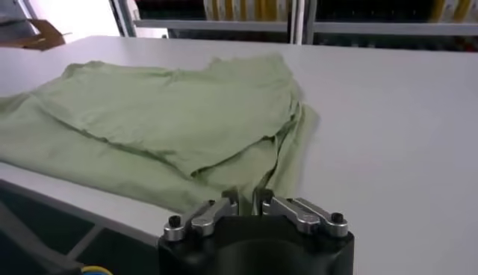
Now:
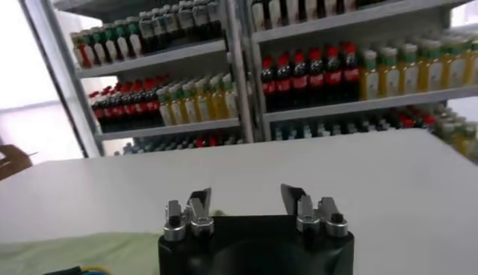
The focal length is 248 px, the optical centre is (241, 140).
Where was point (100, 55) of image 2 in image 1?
out of view
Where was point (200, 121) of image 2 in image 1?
[244, 20]
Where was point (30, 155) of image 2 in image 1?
[64, 34]
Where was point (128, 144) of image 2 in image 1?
[164, 36]
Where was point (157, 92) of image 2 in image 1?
out of view
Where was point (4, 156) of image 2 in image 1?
[38, 32]
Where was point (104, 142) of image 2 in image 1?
[136, 32]
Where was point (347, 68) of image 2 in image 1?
out of view
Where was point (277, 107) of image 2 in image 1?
[331, 17]
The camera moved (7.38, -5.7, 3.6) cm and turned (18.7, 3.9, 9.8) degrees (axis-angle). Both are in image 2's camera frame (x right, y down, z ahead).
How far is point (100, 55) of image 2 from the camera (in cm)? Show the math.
Match in image 1: out of view, so can't triangulate
Depth ≈ 129.5 cm
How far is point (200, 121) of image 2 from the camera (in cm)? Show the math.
Match in image 1: (244, 20)
Lens distortion: small
Without the rotation = (244, 20) rotated by (-18.7, -3.9, -9.8) degrees = (215, 111)
Shift in x = 215 - 200 = 15 px
Pixels from centre = 215 - 241 = -26 px
Depth = (focal length * move right - pixels from centre * move ahead) / shift = (248 * 7.38 - (-26) * 3.6) / 15 = (1830.24 - (-93.6)) / 15 = 1923.84 / 15 = 128.3 cm
